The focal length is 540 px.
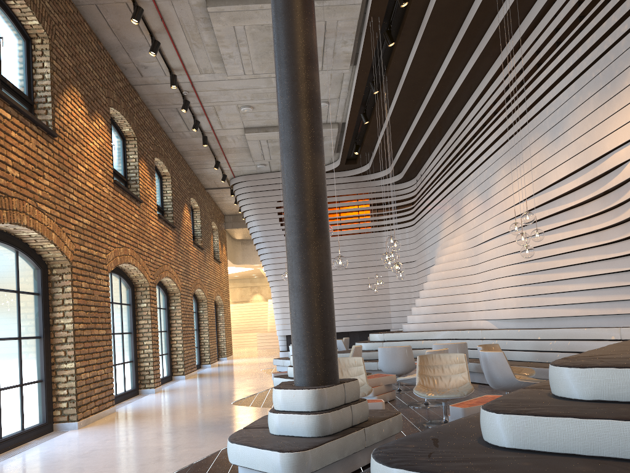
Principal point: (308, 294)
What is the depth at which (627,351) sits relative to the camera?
3.38 meters

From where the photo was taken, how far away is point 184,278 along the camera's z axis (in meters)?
14.6

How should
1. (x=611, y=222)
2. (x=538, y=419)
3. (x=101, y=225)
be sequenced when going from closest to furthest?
(x=538, y=419) < (x=611, y=222) < (x=101, y=225)

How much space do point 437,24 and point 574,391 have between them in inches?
296

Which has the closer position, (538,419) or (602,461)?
(602,461)

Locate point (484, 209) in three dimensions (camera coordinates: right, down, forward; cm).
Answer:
(323, -157, 996)

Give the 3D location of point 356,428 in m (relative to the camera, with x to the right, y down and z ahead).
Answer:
(0.38, 1.07, 4.33)

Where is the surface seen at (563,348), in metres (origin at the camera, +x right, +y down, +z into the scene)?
(3.80, 0.80, 8.09)

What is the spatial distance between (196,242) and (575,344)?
12.5m

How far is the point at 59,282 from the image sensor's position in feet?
24.1

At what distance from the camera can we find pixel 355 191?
1714 centimetres

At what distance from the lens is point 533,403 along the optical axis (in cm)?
275

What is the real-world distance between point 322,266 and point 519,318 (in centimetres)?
650

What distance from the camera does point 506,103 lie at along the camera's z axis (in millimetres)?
9116

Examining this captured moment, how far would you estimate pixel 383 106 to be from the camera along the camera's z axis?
39.8ft

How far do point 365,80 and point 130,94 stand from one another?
4.64 m

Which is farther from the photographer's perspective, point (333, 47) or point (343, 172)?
point (343, 172)

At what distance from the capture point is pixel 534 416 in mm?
2474

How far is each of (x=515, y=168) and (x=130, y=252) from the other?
6.78 metres

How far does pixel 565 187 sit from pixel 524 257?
3.78 ft

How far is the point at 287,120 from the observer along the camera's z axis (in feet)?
14.7

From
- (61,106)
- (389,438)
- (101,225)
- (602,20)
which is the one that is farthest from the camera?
(101,225)
